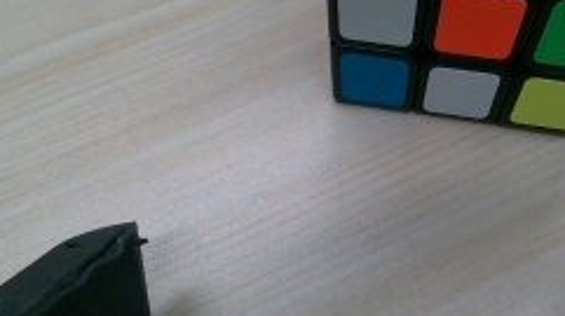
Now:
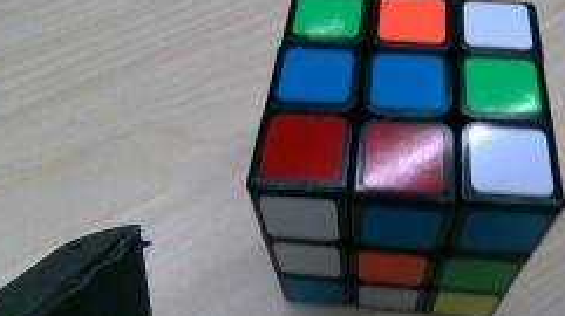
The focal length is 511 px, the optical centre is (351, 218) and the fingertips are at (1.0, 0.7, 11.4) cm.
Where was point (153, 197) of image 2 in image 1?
out of view
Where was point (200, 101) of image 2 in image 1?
out of view
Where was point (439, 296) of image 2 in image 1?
[524, 86]
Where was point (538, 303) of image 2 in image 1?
out of view
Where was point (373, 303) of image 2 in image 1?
[439, 106]
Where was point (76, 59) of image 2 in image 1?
out of view
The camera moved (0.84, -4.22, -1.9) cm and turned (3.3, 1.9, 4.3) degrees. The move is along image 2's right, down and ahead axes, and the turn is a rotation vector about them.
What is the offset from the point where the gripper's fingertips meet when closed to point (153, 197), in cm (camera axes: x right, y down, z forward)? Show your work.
Match in image 1: out of view, so can't triangulate
Depth by eye ≈ 15.7 cm
Right of the camera = (x − centre x) × depth / focal length = (153 − 351) × 15.7 / 511 = -6.1 cm
Down from the camera = (y − centre y) × depth / focal length = (197 − 218) × 15.7 / 511 = -0.6 cm
Offset = (right, down, depth) − fingertips = (-6.1, -0.6, 15.7) − (1.0, 0.7, 11.4) = (-7.1, -1.3, 4.3) cm
Between the fingers? no
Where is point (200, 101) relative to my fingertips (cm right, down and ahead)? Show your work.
Match in image 1: out of view, so can't triangulate
Depth by eye ≈ 17.7 cm
Right of the camera = (x − centre x) × depth / focal length = (200 − 351) × 17.7 / 511 = -5.2 cm
Down from the camera = (y − centre y) × depth / focal length = (101 − 218) × 17.7 / 511 = -4.1 cm
Offset = (right, down, depth) − fingertips = (-5.2, -4.1, 17.7) − (1.0, 0.7, 11.4) = (-6.2, -4.8, 6.3) cm
Between the fingers? no
